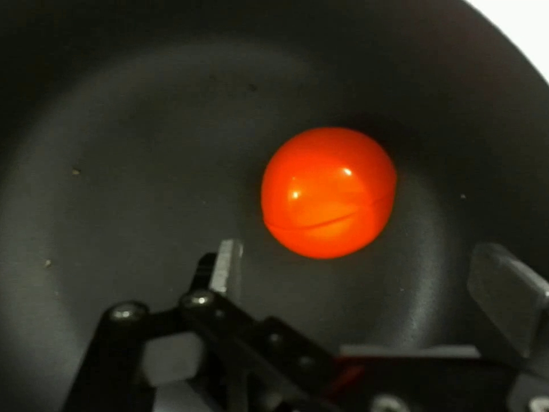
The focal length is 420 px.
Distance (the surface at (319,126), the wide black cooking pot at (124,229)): 4.5 in
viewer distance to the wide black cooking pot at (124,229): 8.7 in
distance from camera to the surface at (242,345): 3.6 in
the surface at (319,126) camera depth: 8.3 in
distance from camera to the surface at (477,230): 7.5 in
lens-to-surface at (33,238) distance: 8.6 in
